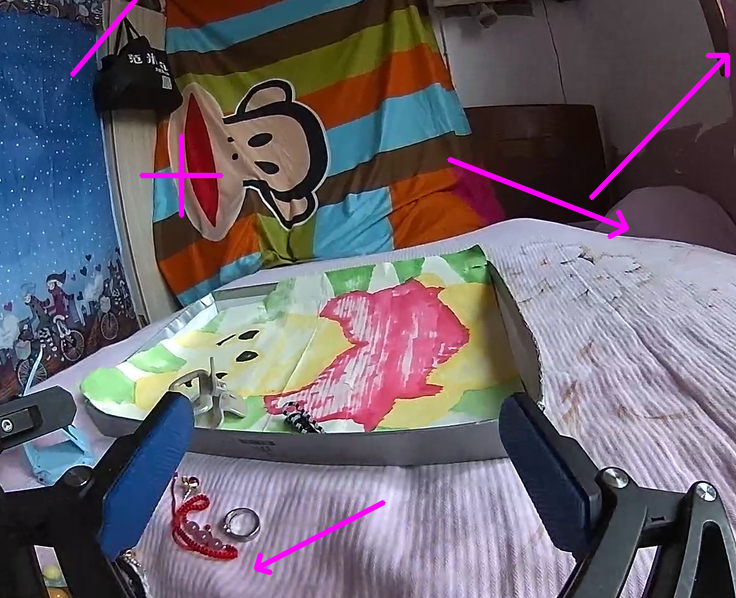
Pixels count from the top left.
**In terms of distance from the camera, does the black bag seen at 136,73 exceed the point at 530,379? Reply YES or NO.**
YES

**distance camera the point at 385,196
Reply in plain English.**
129.6 cm, roughly.

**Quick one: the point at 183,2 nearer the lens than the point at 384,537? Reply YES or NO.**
NO

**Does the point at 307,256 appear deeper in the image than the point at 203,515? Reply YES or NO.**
YES

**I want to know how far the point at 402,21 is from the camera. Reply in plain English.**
About 128.2 cm from the camera.

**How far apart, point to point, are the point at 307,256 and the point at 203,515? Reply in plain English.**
The distance is about 111.2 cm.

